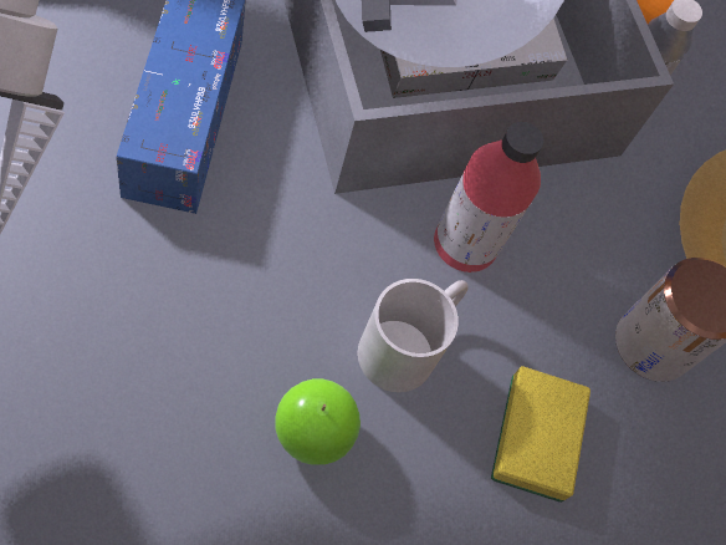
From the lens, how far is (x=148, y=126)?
33.03 inches

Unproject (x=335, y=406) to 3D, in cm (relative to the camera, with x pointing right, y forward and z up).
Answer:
(-2.2, 76.5, -10.5)

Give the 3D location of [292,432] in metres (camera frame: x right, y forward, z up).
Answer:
(-0.055, 0.761, -0.125)

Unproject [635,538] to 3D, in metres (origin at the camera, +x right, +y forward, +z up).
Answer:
(0.228, 0.825, -0.222)

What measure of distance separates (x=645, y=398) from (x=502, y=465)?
165 millimetres

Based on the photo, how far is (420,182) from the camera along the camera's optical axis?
0.944 m

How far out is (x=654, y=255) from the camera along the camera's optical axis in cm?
95.2

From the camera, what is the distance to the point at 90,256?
85.3 centimetres

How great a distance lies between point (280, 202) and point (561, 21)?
1.254 ft

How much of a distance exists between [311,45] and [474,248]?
250 millimetres

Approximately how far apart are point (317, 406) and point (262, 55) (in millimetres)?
395

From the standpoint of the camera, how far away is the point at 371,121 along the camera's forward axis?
2.701 ft

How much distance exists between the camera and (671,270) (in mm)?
819

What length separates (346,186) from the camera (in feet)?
3.000

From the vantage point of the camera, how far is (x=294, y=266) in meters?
0.882

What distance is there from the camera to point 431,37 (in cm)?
93.1
